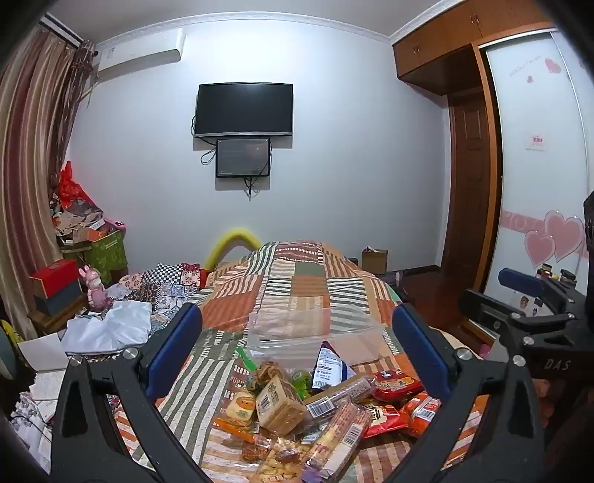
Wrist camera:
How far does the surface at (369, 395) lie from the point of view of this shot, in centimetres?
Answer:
27.7 centimetres
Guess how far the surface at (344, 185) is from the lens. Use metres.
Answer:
1.828 metres
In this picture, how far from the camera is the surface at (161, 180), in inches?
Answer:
58.6 inches
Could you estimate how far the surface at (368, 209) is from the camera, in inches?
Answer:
76.0 inches
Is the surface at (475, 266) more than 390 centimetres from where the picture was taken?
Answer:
No
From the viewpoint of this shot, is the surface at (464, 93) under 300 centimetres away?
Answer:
Yes
